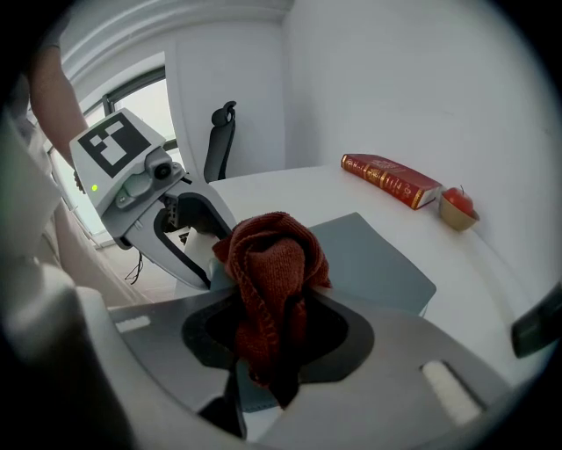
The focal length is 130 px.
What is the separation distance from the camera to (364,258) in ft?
0.455

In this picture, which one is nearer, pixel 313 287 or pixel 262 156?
pixel 313 287

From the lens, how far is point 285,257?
0.278 feet

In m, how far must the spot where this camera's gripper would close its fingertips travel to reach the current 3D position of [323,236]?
0.093

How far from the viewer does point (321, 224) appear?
184 mm

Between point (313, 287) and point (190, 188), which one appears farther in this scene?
point (190, 188)

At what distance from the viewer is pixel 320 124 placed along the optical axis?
70.4 cm

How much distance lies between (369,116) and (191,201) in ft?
2.198

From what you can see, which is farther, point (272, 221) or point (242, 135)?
point (242, 135)

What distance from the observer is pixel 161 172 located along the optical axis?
10.0cm

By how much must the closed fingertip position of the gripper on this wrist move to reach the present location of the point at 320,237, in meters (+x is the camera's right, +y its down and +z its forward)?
(0.059, -0.031, 0.061)

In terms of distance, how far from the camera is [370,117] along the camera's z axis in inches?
15.63

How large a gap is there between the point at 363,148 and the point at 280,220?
62.1 centimetres

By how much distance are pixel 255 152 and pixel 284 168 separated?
381 millimetres

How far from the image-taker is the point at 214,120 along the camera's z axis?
0.898m

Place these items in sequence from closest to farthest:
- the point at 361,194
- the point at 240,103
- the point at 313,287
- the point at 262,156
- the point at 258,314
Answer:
the point at 258,314, the point at 313,287, the point at 361,194, the point at 240,103, the point at 262,156

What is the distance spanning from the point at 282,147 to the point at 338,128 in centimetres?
87.2

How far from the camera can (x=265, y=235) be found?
0.096 meters

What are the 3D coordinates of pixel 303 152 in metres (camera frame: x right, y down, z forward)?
(0.186, -0.569, 1.024)

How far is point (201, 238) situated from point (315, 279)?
0.597 ft

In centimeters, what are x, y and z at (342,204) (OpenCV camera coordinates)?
(12.5, -3.4, 25.3)

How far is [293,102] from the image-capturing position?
2.978 ft

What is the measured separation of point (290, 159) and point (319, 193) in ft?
3.889

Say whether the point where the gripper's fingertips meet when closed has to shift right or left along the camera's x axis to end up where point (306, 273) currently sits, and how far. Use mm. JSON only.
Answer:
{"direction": "right", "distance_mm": 26}

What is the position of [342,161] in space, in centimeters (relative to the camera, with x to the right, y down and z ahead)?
(21.2, -20.4, 40.8)

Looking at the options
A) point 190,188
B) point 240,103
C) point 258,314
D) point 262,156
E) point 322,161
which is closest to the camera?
point 258,314

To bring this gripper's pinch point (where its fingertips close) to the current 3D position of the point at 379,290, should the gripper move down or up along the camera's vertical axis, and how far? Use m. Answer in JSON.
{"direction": "down", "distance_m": 0.018}
